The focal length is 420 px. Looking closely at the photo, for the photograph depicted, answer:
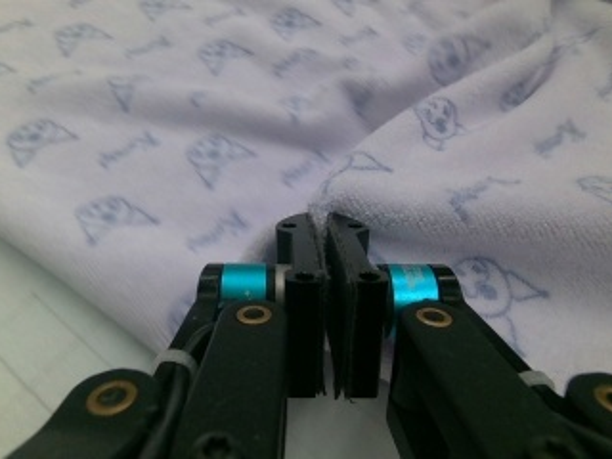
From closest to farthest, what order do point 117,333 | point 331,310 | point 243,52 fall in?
point 331,310
point 117,333
point 243,52

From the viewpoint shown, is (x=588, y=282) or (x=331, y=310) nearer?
(x=331, y=310)

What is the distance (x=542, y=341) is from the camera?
0.129 m

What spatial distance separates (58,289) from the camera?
14.0cm

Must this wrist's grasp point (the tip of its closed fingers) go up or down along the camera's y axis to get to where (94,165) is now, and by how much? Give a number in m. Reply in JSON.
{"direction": "up", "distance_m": 0.035}

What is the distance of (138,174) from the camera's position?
172 mm

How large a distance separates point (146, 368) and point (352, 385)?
0.066 m

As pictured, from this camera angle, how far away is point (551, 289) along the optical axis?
0.138m

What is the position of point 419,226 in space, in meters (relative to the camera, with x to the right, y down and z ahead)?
(0.035, -0.001, 0.132)

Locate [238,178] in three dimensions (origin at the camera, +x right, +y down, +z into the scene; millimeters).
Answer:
(-29, -22, 178)

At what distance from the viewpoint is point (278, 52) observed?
8.89 inches

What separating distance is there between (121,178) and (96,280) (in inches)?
1.97

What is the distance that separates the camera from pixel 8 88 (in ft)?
0.625

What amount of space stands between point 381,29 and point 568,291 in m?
0.184

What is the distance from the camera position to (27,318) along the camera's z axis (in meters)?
0.133

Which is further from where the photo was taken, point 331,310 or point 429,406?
point 331,310

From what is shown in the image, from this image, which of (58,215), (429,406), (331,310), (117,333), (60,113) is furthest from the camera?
(60,113)

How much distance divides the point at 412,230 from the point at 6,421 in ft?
0.442

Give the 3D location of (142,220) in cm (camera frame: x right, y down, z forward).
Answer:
(-6.5, -0.3, 16.0)

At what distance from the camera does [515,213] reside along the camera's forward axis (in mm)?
130

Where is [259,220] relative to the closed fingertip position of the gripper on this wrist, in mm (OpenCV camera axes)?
(-21, -11, 53)

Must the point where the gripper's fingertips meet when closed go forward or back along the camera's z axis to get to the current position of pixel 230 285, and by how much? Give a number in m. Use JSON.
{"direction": "back", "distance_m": 0.029}

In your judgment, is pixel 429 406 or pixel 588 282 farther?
pixel 588 282

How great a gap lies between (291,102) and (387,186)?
0.090 metres

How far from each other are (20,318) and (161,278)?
5.1 centimetres

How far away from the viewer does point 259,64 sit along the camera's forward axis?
0.220 meters

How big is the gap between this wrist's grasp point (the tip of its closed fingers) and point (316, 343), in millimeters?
35
